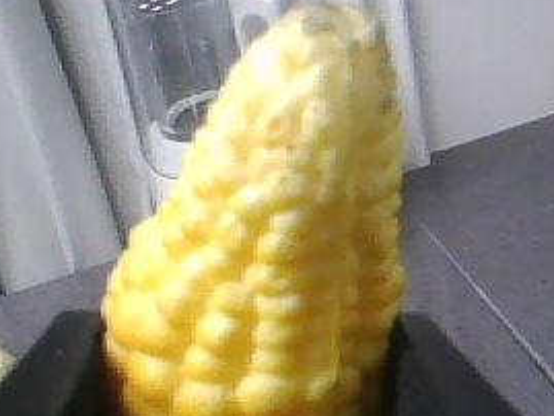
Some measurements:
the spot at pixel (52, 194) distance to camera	45.4in.
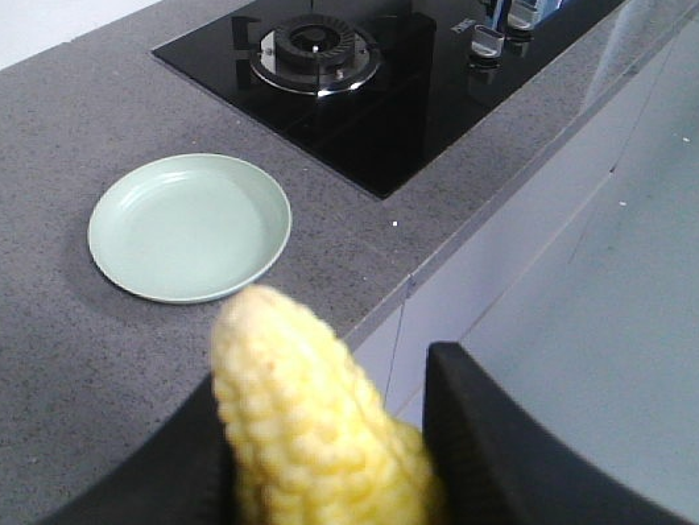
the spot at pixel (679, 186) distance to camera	79.3in.
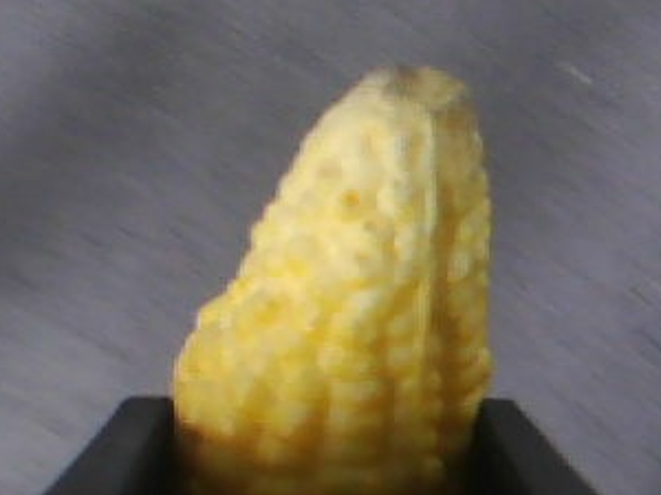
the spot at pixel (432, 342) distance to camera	4.1in.
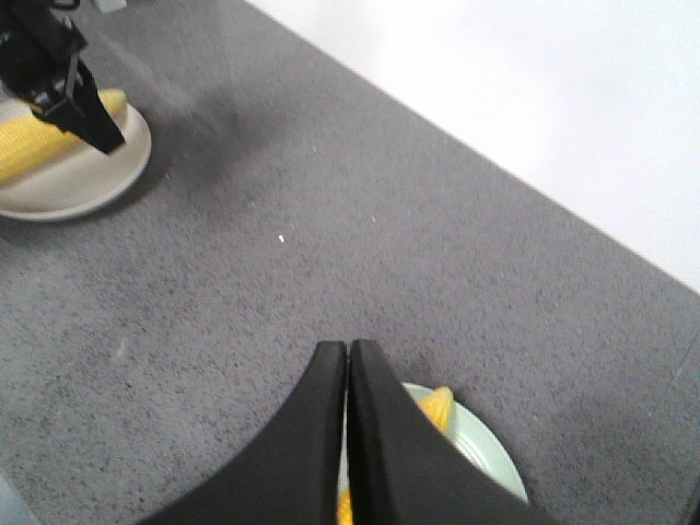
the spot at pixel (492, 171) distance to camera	26.5in.
